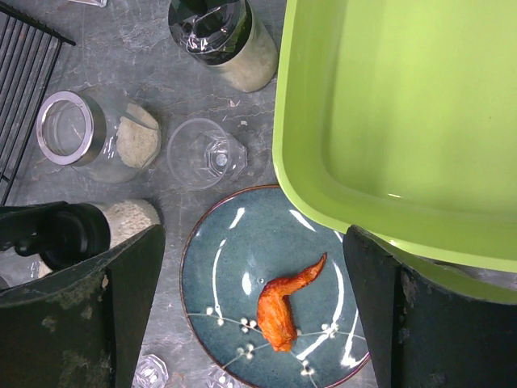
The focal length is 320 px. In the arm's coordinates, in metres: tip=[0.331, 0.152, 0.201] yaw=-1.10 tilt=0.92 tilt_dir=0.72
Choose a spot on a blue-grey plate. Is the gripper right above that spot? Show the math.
Blue-grey plate: pixel (252, 240)
Spot straight below the gripper: (307, 212)
Offset right in the picture ≈ -0.059 m
Offset up in the picture ≈ -0.030 m
Picture right, in the arm's axes = (cos(yaw), sin(yaw)) = (cos(-1.10), sin(-1.10)) = (0.454, -0.891)
Picture up, in the arm's axes = (-sin(yaw), cos(yaw)) = (0.891, 0.454)
Move = offset right × picture right + offset up × picture up = -0.059 × (0.454, -0.891) + (-0.030) × (0.891, 0.454) = (-0.054, 0.039) m
Goal = tip + move = (0.331, 0.152) + (-0.054, 0.039) = (0.277, 0.191) m
Distance to move = √((-0.054)² + 0.039²) = 0.067 m
Lined up (within 0.02 m)? 0.067 ≥ 0.02, so no
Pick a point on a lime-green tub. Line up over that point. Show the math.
Lime-green tub: pixel (396, 137)
Spot straight below the gripper: (307, 212)
Offset right in the picture ≈ 0.083 m
Offset up in the picture ≈ 0.072 m
Picture right, in the arm's axes = (cos(yaw), sin(yaw)) = (cos(-1.10), sin(-1.10)) = (0.454, -0.891)
Picture up, in the arm's axes = (-sin(yaw), cos(yaw)) = (0.891, 0.454)
Move = offset right × picture right + offset up × picture up = 0.083 × (0.454, -0.891) + 0.072 × (0.891, 0.454) = (0.102, -0.041) m
Goal = tip + move = (0.331, 0.152) + (0.102, -0.041) = (0.433, 0.111) m
Distance to move = √(0.102² + (-0.041)²) = 0.110 m
Lined up before the move (within 0.02 m)? 0.110 ≥ 0.02, so no
